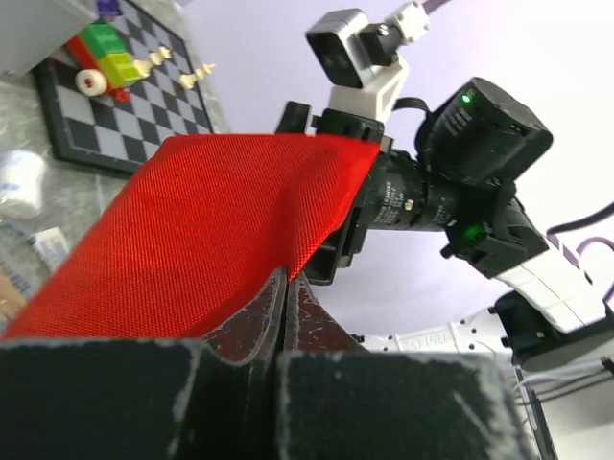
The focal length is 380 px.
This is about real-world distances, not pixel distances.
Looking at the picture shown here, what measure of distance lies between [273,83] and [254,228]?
2.260 ft

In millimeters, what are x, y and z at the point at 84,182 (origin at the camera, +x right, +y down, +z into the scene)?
(-237, -54, 400)

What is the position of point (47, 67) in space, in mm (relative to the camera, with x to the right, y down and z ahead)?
(-267, -171, 384)

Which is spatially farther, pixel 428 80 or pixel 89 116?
pixel 428 80

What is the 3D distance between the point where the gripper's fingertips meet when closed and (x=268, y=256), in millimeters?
16

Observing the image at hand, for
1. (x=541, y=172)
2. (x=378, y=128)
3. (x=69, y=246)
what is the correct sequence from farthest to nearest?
1. (x=541, y=172)
2. (x=69, y=246)
3. (x=378, y=128)

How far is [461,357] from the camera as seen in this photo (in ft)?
0.111

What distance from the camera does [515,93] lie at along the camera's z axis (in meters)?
0.662

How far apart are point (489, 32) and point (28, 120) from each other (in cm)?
70.6

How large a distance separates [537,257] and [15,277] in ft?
1.459

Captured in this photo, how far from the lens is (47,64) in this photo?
385 millimetres

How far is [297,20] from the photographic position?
29.32 inches

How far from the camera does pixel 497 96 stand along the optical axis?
241mm

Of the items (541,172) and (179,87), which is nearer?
(179,87)

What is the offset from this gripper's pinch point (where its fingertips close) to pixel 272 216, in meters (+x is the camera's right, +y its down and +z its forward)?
(-0.009, -0.025, 0.021)

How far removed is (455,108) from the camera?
25.0 centimetres

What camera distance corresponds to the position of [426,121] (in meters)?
0.273

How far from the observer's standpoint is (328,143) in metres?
0.186

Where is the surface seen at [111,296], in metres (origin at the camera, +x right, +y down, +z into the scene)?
(-0.079, 0.026, 0.152)

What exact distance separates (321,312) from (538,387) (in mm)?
729

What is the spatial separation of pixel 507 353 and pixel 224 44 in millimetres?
772

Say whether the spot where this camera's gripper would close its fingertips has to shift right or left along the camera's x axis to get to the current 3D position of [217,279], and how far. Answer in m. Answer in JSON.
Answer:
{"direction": "left", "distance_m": 0.031}

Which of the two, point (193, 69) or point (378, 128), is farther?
point (193, 69)

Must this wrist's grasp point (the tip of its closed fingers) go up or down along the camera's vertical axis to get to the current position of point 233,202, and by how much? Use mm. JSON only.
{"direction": "up", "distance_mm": 32}

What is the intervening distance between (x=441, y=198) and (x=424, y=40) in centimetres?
53.5

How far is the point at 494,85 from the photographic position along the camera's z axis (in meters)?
0.251

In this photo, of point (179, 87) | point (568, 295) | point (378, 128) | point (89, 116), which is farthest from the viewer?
point (179, 87)
